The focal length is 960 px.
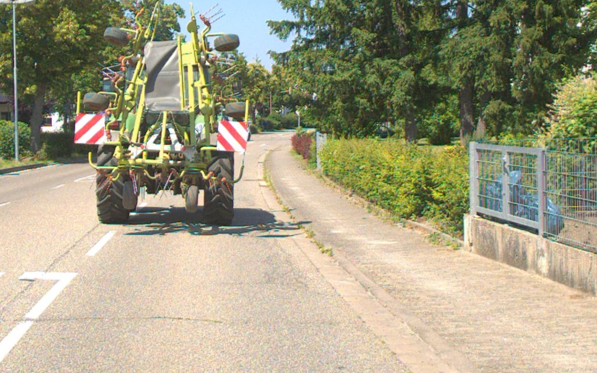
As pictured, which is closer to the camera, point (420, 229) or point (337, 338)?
point (337, 338)

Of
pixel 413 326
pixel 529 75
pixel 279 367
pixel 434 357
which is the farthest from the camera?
pixel 529 75

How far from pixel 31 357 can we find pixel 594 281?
5.23 meters

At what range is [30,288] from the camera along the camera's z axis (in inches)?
371

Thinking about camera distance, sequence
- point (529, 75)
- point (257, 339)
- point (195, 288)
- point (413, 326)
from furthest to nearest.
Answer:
1. point (529, 75)
2. point (195, 288)
3. point (413, 326)
4. point (257, 339)

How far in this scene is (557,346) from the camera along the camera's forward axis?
721 cm

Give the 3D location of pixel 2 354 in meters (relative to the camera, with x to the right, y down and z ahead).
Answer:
(-2.08, 1.13, 6.66)

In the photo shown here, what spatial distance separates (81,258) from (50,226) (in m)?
4.16

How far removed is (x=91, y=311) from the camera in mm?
8369

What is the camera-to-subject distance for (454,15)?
40679 millimetres

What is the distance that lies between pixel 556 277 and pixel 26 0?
32779 millimetres

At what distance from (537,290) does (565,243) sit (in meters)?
0.58

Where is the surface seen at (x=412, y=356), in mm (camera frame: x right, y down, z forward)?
(781, 1129, 6897)

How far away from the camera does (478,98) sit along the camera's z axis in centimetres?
4274

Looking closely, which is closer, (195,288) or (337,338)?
(337,338)

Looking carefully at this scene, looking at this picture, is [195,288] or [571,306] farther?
[195,288]

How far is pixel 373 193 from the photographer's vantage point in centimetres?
1953

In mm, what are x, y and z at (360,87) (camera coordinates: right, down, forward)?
(2325, -3567, 36605)

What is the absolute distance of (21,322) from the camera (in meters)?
7.74

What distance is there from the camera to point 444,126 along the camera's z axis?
213 ft

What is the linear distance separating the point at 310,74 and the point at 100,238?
23.6 metres

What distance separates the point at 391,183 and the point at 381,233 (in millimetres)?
2854

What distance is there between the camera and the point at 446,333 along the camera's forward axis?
7.63 meters
